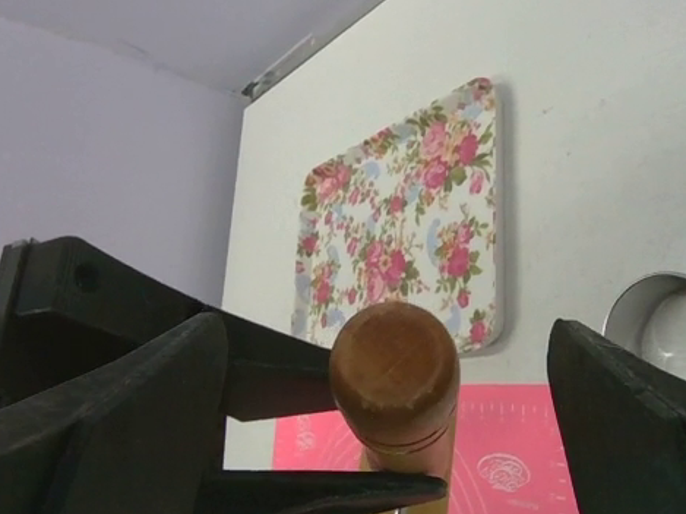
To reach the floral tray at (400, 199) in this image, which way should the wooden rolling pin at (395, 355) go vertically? up
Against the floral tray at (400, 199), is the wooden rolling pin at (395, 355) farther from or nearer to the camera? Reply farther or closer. closer
